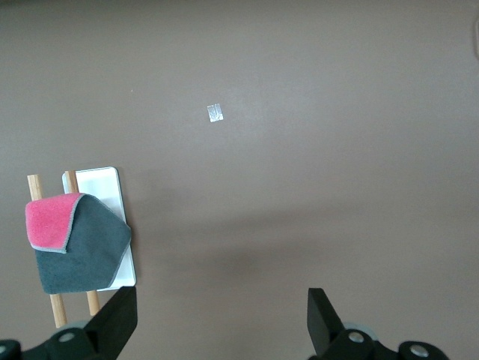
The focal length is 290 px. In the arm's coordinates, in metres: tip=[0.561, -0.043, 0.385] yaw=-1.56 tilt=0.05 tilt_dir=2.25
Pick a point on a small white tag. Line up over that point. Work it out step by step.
Small white tag: pixel (215, 112)
Going straight down, the gripper lands at: (245, 190)
Gap right in the image ≈ -0.054 m
Gap up in the image ≈ 0.148 m
Image right, in the arm's axes = (cos(yaw), sin(yaw)) = (cos(-1.56), sin(-1.56)) = (0.011, -1.000)
Image up, in the arm's axes = (-sin(yaw), cos(yaw)) = (1.000, 0.011)
Move = gap right · image right + gap up · image up = -0.054 · (0.011, -1.000) + 0.148 · (1.000, 0.011) = (0.147, 0.056) m
New position = tip + move = (0.561, -0.043) + (0.147, 0.056) = (0.708, 0.013) m
Length of the move = √(0.147² + 0.056²) = 0.157 m
Already lined up (within 0.02 m)? 0.157 ≥ 0.02, so no
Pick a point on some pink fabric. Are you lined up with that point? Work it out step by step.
Pink fabric: pixel (49, 215)
Going straight down, the gripper lands at: (245, 190)
Gap right in the image ≈ -0.288 m
Gap up in the image ≈ -0.013 m
Image right, in the arm's axes = (cos(yaw), sin(yaw)) = (cos(-1.56), sin(-1.56)) = (0.011, -1.000)
Image up, in the arm's axes = (-sin(yaw), cos(yaw)) = (1.000, 0.011)
Move = gap right · image right + gap up · image up = -0.288 · (0.011, -1.000) + (-0.013) · (1.000, 0.011) = (-0.016, 0.288) m
New position = tip + move = (0.561, -0.043) + (-0.016, 0.288) = (0.545, 0.245) m
Length of the move = √((-0.016)² + 0.288²) = 0.288 m
Lined up (within 0.02 m)? 0.288 ≥ 0.02, so no
